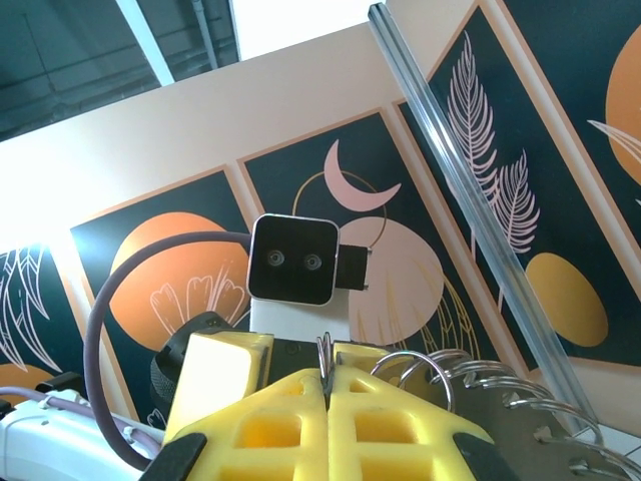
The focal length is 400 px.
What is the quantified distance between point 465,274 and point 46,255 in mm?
797

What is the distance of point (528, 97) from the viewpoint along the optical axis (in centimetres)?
59.5

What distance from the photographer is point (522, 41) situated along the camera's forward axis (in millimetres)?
566

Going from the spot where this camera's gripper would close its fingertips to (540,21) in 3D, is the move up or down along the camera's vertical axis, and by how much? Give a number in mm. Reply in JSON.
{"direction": "up", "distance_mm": 334}

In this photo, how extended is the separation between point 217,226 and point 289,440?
718 mm

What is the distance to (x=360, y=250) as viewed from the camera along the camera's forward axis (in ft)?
0.647

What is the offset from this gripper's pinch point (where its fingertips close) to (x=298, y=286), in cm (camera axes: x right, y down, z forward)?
(-1.2, -1.4, 10.1)

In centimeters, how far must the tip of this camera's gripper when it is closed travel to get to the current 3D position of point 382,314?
69.2

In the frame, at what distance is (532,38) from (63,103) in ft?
10.549

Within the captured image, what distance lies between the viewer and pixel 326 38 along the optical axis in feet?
2.781

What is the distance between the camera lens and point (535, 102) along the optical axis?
58.8 cm

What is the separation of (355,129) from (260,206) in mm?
255

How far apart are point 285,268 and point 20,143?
0.799m

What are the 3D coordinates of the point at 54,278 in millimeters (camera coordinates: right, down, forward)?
(-482, 61, 711)

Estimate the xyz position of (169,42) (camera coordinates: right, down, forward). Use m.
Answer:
(-1.111, -1.492, 2.898)

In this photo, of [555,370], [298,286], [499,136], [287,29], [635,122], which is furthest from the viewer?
[287,29]

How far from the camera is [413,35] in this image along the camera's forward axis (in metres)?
0.805

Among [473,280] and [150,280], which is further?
[473,280]

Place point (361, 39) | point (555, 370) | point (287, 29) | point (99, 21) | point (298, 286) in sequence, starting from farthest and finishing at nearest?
point (99, 21)
point (287, 29)
point (361, 39)
point (555, 370)
point (298, 286)

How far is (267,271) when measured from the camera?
19.4cm

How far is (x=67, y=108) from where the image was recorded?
282.7 cm

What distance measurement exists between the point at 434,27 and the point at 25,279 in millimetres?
878

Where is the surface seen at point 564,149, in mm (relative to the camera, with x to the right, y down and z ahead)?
(356, -138, 571)

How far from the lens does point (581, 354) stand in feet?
2.324

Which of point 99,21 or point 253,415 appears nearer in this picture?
point 253,415

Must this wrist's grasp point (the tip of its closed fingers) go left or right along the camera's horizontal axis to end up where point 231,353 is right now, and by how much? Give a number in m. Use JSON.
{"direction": "left", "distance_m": 0.025}

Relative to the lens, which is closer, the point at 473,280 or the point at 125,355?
the point at 125,355
